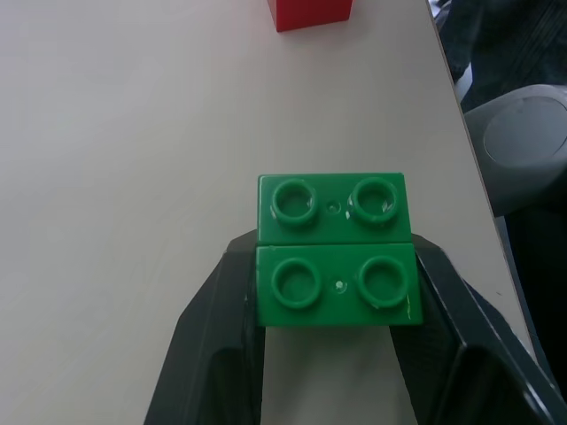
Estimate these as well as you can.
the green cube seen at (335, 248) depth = 7.6 cm.
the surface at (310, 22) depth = 14.9 cm.
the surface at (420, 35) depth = 14.6 cm.
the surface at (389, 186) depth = 7.8 cm.
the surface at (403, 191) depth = 7.9 cm.
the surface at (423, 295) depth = 7.0 cm.
